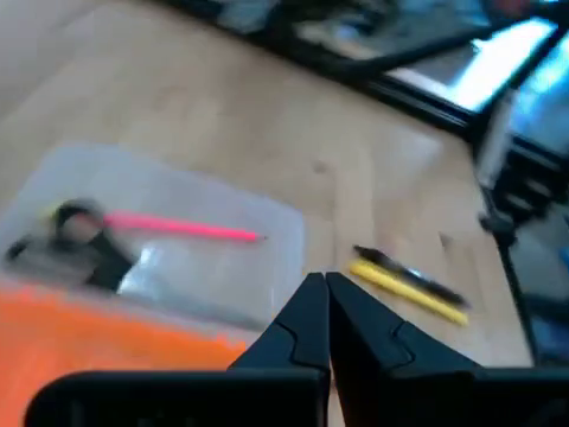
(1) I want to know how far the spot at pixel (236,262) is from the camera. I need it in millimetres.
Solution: 316
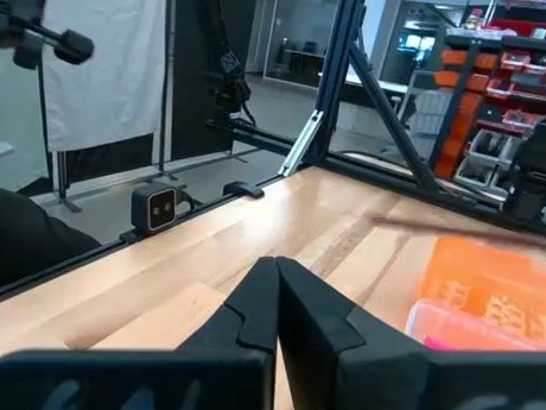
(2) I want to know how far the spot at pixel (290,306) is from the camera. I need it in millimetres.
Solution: 84
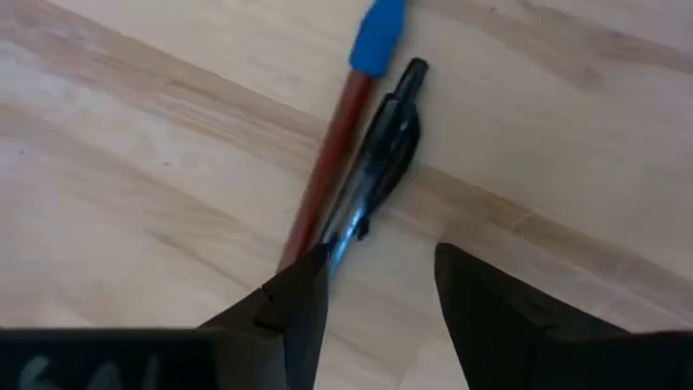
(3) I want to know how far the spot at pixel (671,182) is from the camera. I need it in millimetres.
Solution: 82
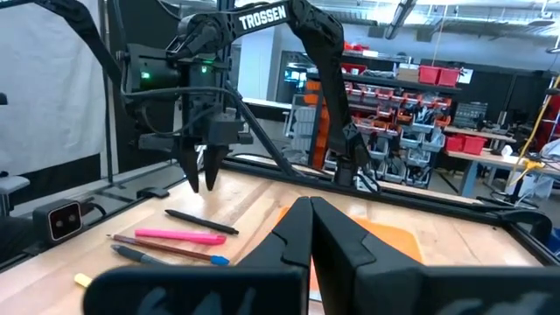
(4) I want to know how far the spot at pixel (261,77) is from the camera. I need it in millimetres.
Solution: 4773
